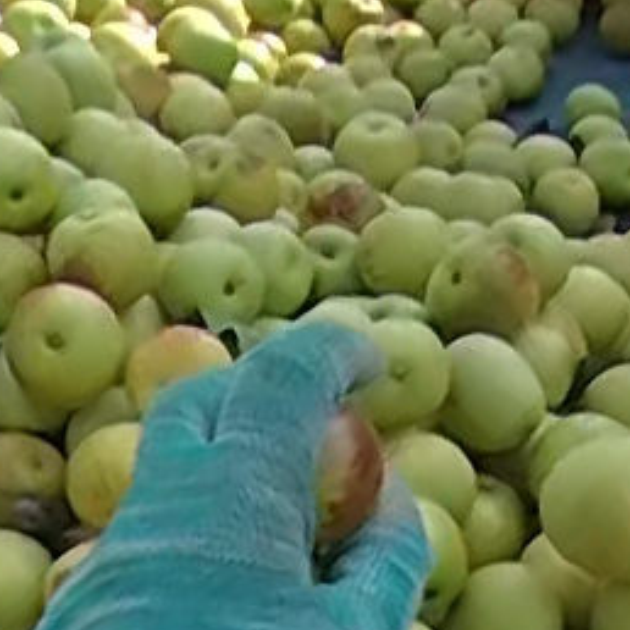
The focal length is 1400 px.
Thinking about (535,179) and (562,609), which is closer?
(562,609)

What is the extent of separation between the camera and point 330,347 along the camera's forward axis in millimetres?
307

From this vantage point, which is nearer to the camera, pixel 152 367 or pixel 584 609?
pixel 584 609

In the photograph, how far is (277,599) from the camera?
0.28m

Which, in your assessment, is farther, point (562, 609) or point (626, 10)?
point (626, 10)

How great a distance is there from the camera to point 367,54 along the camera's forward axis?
2.720 ft

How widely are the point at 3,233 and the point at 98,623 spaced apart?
236mm

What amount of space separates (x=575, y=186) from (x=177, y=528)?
49.7 centimetres

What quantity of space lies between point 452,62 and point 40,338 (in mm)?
475

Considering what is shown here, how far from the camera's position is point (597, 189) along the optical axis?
0.73m

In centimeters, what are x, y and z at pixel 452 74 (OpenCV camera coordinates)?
(8.4, -14.5, 84.8)

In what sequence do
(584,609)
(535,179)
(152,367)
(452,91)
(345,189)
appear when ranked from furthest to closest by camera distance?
(452,91) > (535,179) > (345,189) > (152,367) > (584,609)

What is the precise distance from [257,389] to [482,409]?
0.18 meters

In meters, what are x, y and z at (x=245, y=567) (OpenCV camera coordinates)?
(-0.014, 0.051, 0.282)

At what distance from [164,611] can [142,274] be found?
0.22 metres

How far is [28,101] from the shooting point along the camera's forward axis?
1.883 feet

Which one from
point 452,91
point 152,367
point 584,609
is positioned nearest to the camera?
point 584,609

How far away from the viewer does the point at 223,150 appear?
590mm

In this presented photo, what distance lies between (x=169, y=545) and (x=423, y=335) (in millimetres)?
171

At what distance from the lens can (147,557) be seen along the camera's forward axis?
0.29m

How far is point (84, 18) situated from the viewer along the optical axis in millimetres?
806

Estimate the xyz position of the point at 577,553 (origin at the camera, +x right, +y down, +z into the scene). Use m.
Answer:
(0.073, 0.067, 0.385)

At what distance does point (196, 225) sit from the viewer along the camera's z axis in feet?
1.83
